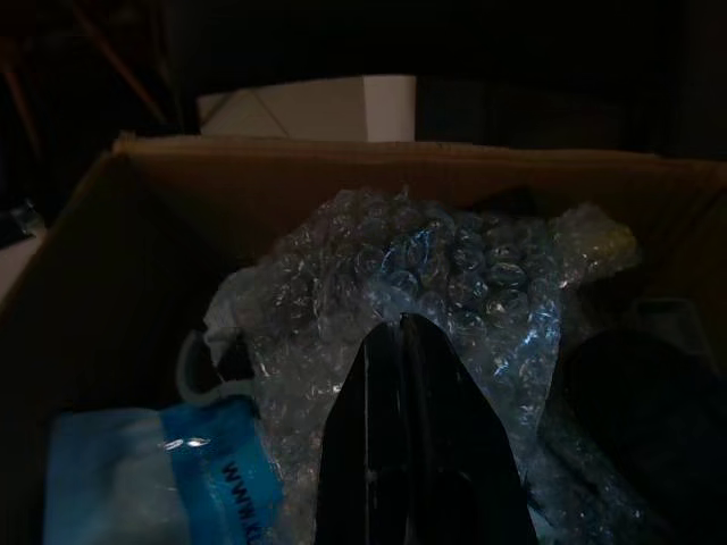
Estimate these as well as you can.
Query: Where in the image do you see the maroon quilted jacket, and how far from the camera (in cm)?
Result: Not in the image
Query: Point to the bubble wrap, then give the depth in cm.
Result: (454, 274), 12.9 cm
